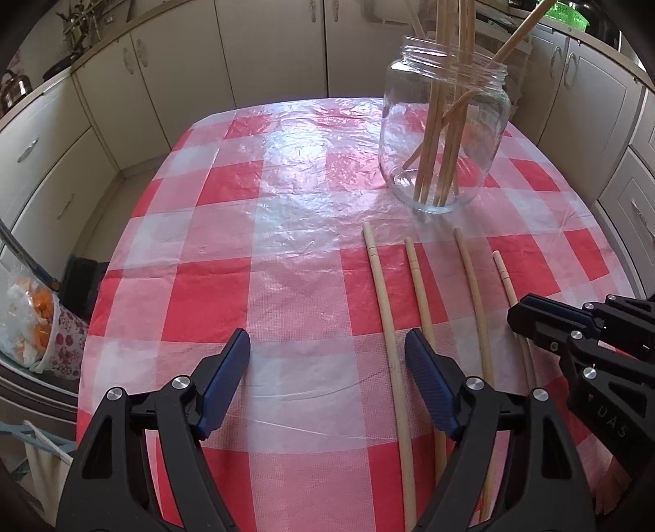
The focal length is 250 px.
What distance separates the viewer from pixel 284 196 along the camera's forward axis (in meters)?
0.187

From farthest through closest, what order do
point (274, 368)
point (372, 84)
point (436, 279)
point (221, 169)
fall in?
point (372, 84)
point (221, 169)
point (436, 279)
point (274, 368)

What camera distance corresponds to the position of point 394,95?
119 mm

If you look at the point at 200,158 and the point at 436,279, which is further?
the point at 200,158

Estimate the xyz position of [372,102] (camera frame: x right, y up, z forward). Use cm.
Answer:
(6.5, 22.7, 29.1)

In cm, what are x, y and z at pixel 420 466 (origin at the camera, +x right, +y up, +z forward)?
(4.5, -9.5, 8.5)

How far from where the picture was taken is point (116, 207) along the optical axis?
88.1 centimetres

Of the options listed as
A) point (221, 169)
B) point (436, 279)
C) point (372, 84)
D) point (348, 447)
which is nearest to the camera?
point (348, 447)

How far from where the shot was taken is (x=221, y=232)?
16.9cm

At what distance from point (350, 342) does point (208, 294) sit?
0.287ft

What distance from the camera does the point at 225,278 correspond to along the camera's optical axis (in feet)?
0.483

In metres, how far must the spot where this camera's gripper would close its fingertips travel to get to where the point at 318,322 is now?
0.006

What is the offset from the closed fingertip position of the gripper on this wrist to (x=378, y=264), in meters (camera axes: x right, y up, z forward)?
(0.032, 0.036, 0.018)

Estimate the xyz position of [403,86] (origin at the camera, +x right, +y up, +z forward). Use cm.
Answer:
(4.4, 10.1, 11.0)

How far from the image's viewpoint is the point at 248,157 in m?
0.221

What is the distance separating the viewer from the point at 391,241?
0.160m

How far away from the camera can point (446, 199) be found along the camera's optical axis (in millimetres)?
166

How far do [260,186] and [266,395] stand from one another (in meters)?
0.157

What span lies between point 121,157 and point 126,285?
4.272ft

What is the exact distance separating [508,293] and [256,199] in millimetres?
195

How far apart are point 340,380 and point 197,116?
3.740 ft

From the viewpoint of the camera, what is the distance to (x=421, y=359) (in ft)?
0.316

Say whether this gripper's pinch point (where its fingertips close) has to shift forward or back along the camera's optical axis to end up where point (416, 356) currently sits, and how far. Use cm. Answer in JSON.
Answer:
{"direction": "back", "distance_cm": 2.8}

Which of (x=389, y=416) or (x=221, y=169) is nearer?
(x=389, y=416)

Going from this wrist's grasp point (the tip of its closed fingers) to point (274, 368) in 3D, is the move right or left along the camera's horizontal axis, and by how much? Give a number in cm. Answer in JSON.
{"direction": "left", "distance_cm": 2.5}

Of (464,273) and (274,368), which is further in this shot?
(464,273)

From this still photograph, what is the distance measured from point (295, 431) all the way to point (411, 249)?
12.2cm
